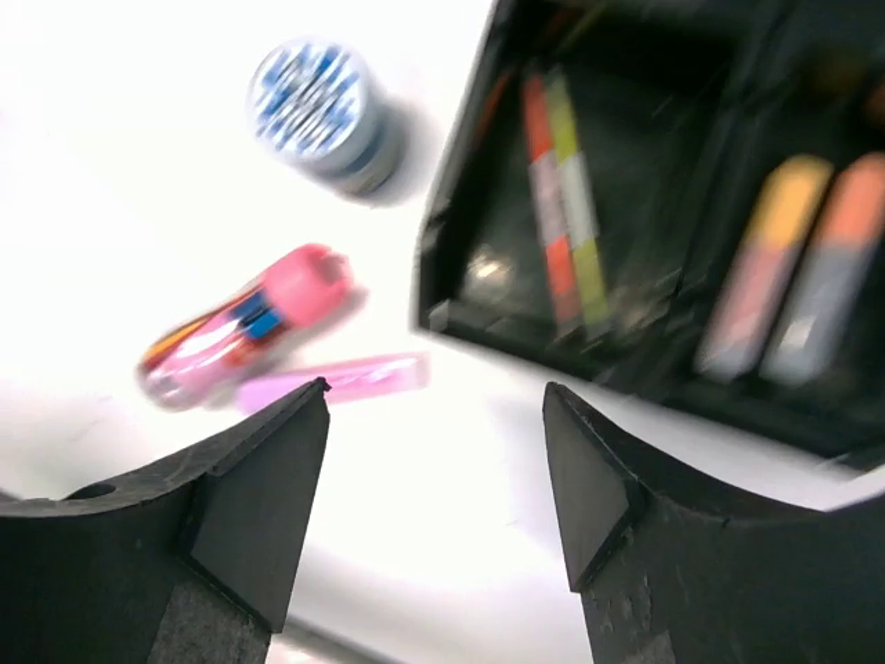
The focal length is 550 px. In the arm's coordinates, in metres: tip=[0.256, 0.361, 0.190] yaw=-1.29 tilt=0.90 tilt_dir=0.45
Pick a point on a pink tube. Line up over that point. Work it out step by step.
Pink tube: at (374, 376)
Spot straight below the gripper: (509, 364)
Gap right in the picture ≈ -0.078 m
Gap up in the picture ≈ -0.008 m
Picture right, in the arm's axes = (cos(yaw), sin(yaw)) = (cos(-1.29), sin(-1.29)) = (0.277, -0.961)
Picture up, in the arm's axes = (-sin(yaw), cos(yaw)) = (0.961, 0.277)
Move = gap right × picture right + gap up × picture up = -0.078 × (0.277, -0.961) + (-0.008) × (0.961, 0.277) = (-0.029, 0.073) m
Target = tip + move = (0.256, 0.361) + (-0.029, 0.073) = (0.227, 0.434) m
Length of the move = √((-0.029)² + 0.073²) = 0.079 m
Lined up before moving (within 0.02 m)? 0.079 ≥ 0.02, so no
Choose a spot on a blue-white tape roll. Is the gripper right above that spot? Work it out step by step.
Blue-white tape roll: at (318, 111)
Spot straight below the gripper: (509, 364)
Gap right in the picture ≈ -0.087 m
Gap up in the picture ≈ 0.128 m
Picture right, in the arm's axes = (cos(yaw), sin(yaw)) = (cos(-1.29), sin(-1.29)) = (0.277, -0.961)
Picture up, in the arm's axes = (-sin(yaw), cos(yaw)) = (0.961, 0.277)
Move = gap right × picture right + gap up × picture up = -0.087 × (0.277, -0.961) + 0.128 × (0.961, 0.277) = (0.099, 0.119) m
Target = tip + move = (0.256, 0.361) + (0.099, 0.119) = (0.355, 0.480) m
Length of the move = √(0.099² + 0.119²) = 0.155 m
Lined up (within 0.02 m)? 0.155 ≥ 0.02, so no
